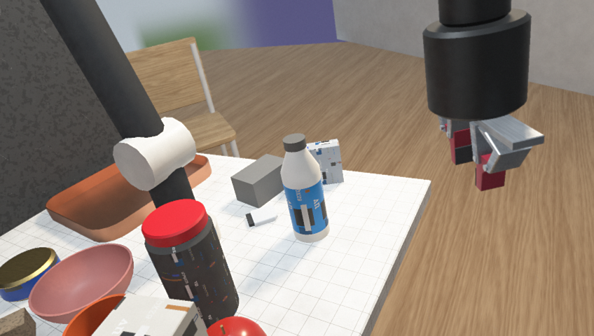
the bowl near <81, 281> minus the jar near <190, 259> depth	158 millimeters.
the bottle near <304, 190> distance from viewpoint	517 millimeters.
the can near <25, 272> z-depth	557 millimeters.
